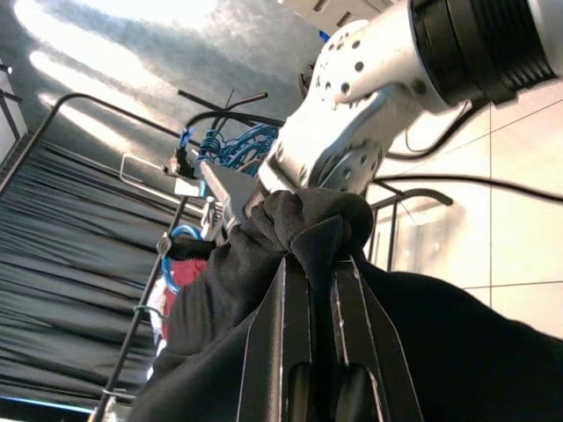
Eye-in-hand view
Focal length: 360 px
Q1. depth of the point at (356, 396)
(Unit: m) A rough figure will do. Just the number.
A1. 0.06

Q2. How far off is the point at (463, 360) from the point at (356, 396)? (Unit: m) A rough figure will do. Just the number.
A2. 0.06

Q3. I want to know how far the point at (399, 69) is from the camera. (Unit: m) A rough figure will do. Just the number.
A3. 0.17

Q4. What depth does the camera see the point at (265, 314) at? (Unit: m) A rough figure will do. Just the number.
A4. 0.07

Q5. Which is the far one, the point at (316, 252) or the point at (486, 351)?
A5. point at (486, 351)

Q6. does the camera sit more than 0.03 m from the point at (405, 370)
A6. Yes.

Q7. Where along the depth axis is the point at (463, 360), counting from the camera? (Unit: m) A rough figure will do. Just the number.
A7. 0.10

